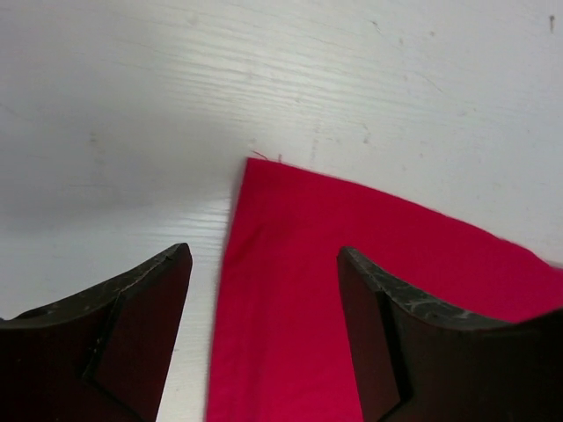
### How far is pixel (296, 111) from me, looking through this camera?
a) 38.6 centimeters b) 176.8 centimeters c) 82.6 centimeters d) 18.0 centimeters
d

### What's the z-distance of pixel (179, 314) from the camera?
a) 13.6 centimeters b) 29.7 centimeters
a

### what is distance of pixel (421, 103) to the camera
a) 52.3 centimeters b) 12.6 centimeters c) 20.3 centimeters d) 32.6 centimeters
c

